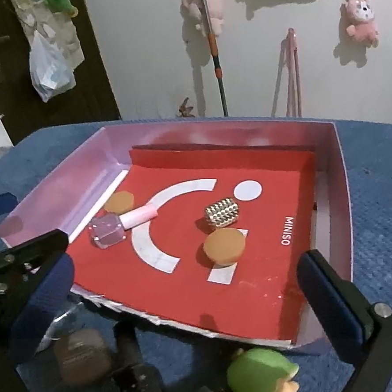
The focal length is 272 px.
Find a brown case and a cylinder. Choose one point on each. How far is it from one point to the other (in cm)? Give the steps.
Brown case: pixel (82, 355), depth: about 17.0 cm
Cylinder: pixel (221, 213), depth: about 26.3 cm
Gap across the image: about 15.8 cm
Depth gap = 26.3 - 17.0 = 9.3 cm
Distance = sqrt(gap across the image^2 + depth gap^2) = sqrt(15.8^2 + 9.3^2) = 18.3 cm
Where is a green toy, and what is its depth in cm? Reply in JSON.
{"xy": [261, 372], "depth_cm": 12.6}
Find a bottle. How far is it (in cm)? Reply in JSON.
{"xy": [117, 226], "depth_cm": 28.1}
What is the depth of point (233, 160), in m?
0.333
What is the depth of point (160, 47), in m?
1.359
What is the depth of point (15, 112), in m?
0.909
